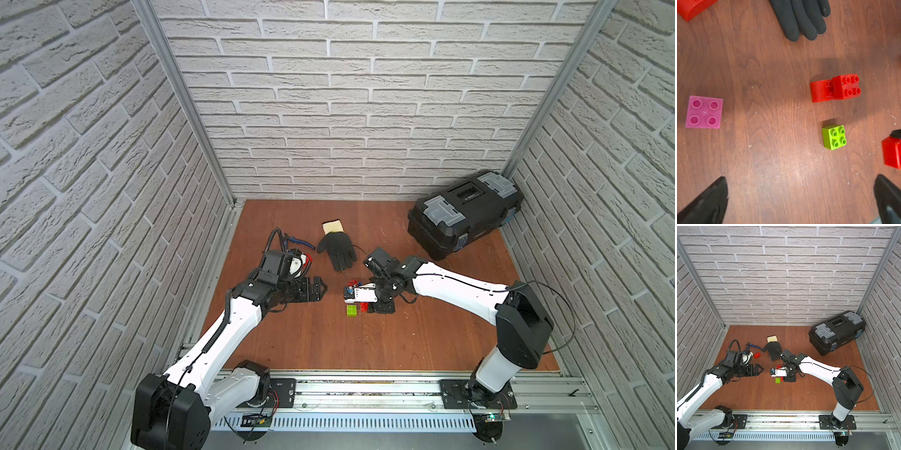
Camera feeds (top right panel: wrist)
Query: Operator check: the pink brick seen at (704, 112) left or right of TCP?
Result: left
